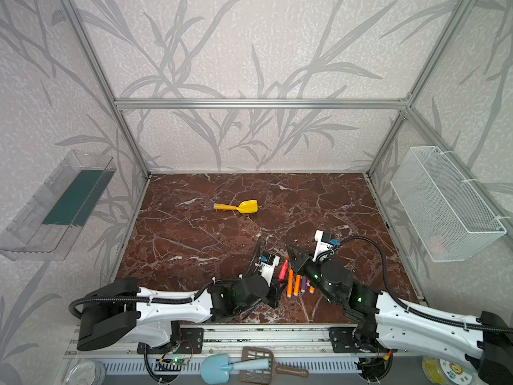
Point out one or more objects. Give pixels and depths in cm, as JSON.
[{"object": "yellow toy shovel", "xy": [248, 206], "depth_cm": 109.9}, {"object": "aluminium front rail", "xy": [347, 340], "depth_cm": 74.6}]
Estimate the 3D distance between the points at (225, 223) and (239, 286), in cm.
48.2
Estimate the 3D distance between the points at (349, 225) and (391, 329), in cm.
47.7
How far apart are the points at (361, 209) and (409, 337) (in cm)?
60.5
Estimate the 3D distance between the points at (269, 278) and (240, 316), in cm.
23.5
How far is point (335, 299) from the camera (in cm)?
60.0
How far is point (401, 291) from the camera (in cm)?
85.7
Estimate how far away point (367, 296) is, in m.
0.572
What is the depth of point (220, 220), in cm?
105.5
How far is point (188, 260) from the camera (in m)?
0.932
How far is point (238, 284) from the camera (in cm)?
58.4
